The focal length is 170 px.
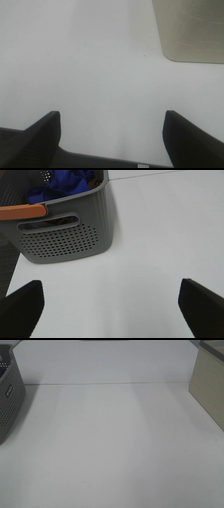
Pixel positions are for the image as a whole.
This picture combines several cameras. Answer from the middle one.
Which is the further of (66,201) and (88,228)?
(88,228)

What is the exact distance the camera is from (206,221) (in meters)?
0.497

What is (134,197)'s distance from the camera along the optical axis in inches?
23.77

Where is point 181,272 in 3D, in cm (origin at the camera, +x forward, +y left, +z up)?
(40.1, -16.2, -6.2)

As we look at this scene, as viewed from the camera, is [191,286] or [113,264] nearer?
[191,286]

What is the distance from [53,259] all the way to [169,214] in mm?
360

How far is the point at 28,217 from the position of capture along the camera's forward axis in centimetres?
31.6

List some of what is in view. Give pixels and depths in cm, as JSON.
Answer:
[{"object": "orange handle", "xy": [23, 211], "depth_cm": 30.3}, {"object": "grey perforated basket", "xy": [62, 239], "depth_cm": 38.4}, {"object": "royal-blue towel", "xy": [66, 184], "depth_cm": 52.8}]

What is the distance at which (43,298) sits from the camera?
12.1 cm

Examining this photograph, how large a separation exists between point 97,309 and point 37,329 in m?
0.127

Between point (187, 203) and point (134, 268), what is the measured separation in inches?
11.66

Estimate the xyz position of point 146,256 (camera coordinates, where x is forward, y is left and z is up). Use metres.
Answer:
(0.440, -0.089, -0.026)

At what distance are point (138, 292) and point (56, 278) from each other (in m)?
0.201

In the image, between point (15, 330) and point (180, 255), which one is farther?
point (180, 255)

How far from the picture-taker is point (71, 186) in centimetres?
53.6

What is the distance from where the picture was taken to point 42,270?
17.55 inches

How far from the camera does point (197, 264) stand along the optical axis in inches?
16.23

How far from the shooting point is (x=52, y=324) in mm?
356
